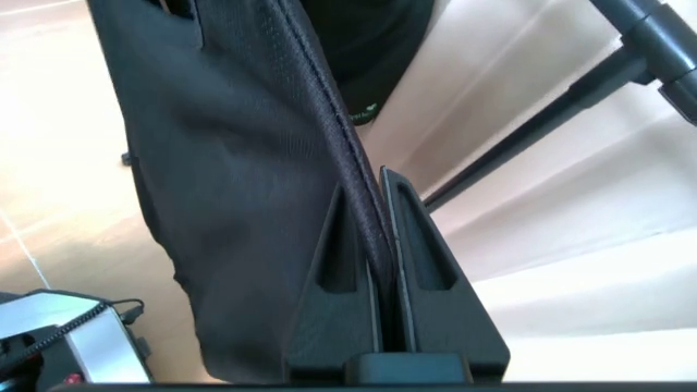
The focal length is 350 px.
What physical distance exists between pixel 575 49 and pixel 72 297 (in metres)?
1.05

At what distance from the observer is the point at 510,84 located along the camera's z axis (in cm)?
56.1

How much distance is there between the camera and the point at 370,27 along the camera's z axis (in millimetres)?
540

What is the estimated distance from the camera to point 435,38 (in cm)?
60.5

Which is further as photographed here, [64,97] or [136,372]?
[64,97]

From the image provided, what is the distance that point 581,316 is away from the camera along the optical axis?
0.65m

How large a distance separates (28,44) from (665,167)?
1.71 meters

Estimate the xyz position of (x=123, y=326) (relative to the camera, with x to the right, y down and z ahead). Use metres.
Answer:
(-0.512, 0.296, 0.789)

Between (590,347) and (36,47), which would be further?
(36,47)

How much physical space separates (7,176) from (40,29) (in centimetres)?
55.9

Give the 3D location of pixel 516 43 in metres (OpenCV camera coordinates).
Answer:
(0.249, -0.226, 0.514)

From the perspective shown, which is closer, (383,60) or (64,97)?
(383,60)

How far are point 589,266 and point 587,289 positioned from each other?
5.1cm

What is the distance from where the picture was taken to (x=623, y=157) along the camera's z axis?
1.635ft

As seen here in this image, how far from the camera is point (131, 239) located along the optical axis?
107.4cm

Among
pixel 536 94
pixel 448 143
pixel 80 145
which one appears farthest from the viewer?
pixel 80 145

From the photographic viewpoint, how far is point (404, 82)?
725 millimetres

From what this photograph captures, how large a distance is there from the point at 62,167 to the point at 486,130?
121.0cm

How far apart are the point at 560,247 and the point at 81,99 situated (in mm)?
1461

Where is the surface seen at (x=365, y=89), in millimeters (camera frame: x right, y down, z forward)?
(32, -197, 651)

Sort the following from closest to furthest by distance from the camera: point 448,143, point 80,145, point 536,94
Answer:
point 536,94
point 448,143
point 80,145

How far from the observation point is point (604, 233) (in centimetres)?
55.6

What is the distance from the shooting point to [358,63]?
1.934 feet
